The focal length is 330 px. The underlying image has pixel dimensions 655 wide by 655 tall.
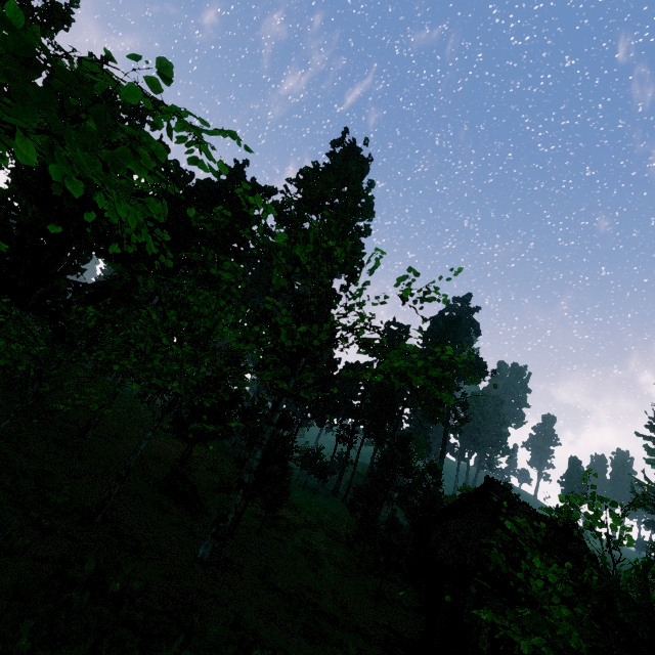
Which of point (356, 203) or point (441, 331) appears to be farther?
point (441, 331)

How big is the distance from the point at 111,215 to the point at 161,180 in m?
66.1

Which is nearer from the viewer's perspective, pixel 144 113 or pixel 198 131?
pixel 198 131

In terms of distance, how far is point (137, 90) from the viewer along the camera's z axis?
2441 millimetres

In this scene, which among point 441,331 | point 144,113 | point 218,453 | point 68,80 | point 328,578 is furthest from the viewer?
point 441,331

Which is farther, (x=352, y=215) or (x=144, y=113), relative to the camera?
(x=352, y=215)

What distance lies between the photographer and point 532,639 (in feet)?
12.3

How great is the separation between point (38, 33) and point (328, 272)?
12571 millimetres

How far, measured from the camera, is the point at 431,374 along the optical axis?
11031mm

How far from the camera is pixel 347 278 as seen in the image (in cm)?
5297

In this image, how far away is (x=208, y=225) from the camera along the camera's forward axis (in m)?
12.5

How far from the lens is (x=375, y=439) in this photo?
62.1 meters

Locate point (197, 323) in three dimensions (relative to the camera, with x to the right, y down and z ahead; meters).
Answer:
(-4.78, -0.13, 12.00)

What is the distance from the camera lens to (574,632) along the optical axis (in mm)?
3873

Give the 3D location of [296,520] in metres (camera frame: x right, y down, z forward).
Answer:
(-2.43, 15.03, 25.52)

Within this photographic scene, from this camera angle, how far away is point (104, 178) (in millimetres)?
2207

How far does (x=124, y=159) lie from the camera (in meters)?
1.79

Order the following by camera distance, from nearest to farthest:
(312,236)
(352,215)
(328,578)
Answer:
1. (312,236)
2. (328,578)
3. (352,215)

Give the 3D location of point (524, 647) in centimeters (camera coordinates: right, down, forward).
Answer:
(264, 429, 439)

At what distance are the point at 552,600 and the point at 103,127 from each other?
638 cm

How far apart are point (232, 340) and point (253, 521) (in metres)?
13.3

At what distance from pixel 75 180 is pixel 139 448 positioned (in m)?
10.5

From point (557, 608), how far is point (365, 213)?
5533 cm
